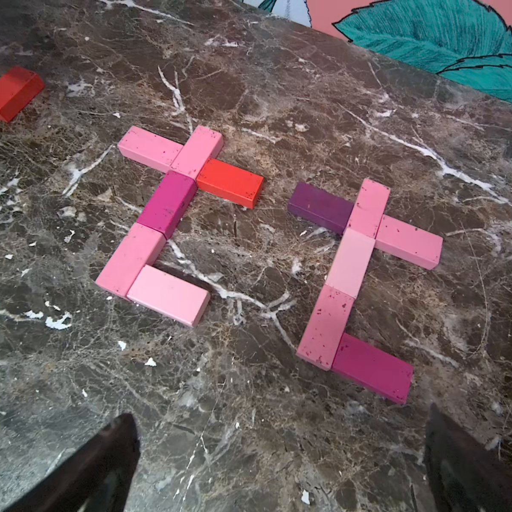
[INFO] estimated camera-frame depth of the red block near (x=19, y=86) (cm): 31
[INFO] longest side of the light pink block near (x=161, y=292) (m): 0.06
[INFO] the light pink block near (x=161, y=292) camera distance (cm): 24
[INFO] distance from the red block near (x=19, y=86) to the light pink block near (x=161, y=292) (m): 0.28
